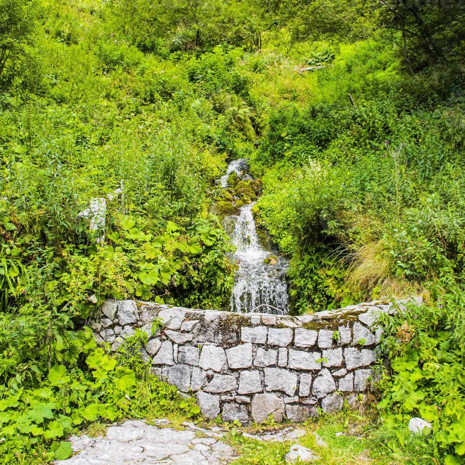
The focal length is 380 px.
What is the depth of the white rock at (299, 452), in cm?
393.0
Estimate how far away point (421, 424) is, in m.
4.13
